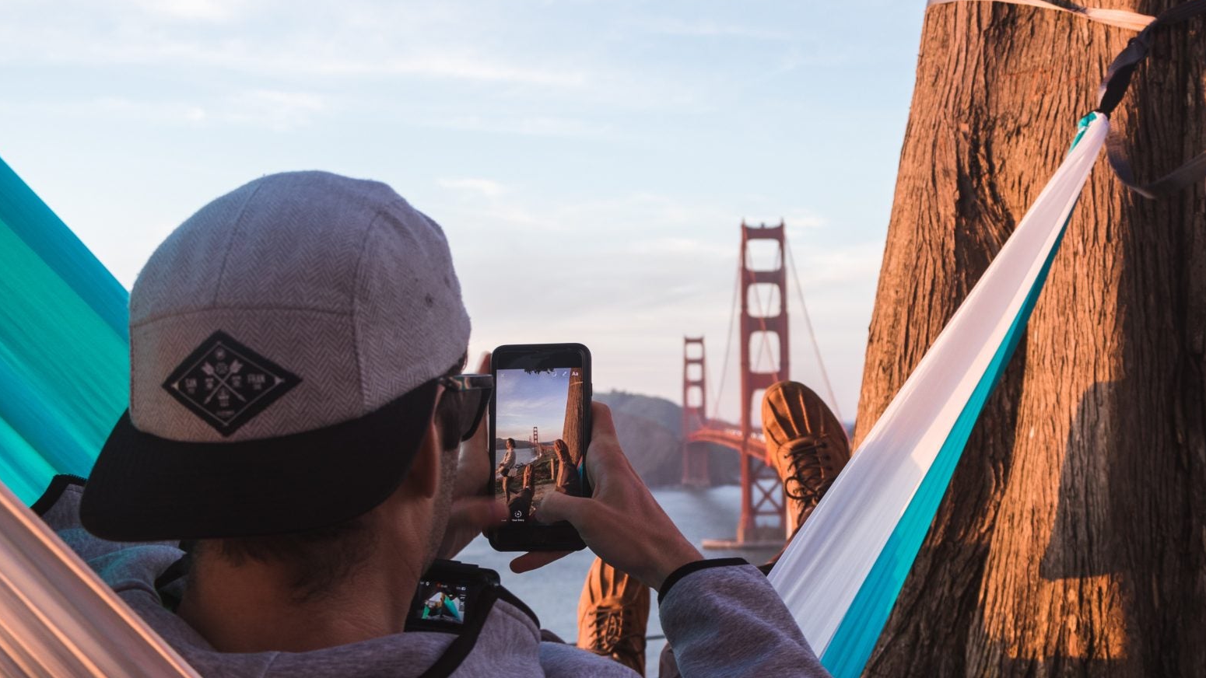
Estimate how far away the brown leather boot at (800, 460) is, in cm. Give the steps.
Opposite edges: (771, 384), (804, 521)
Physical size: about 27.0 cm
Size in pixels = sqrt((804 - 771)^2 + (521 - 384)^2) = 141 px
Focal length: about 1200 px
Depth = focal length * physical size / size in pixels = 1200 * 27.0 / 141 = 229.8 cm
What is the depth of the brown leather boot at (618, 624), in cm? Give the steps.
Opposite edges: (597, 557), (644, 675)
Physical size: about 28.9 cm
Size in pixels = sqrt((644 - 597)^2 + (675 - 557)^2) = 127 px
Depth = focal length * physical size / size in pixels = 1200 * 28.9 / 127 = 273.1 cm
